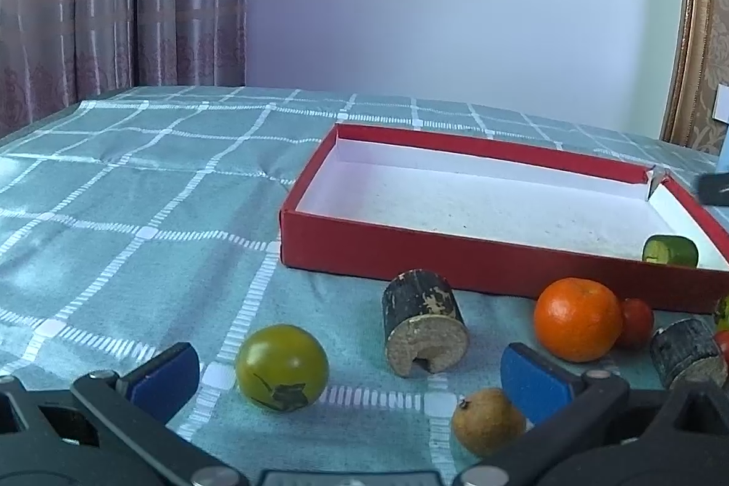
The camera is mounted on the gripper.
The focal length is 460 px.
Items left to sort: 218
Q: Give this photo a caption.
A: A gripper reaches over a checked cloth scattered with fruit and pieces of wood.
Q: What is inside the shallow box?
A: A small green piece
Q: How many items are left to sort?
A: 218 items
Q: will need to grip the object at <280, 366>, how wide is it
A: 1.3 in
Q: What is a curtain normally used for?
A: It is used to cover a window to block light or give privacy.
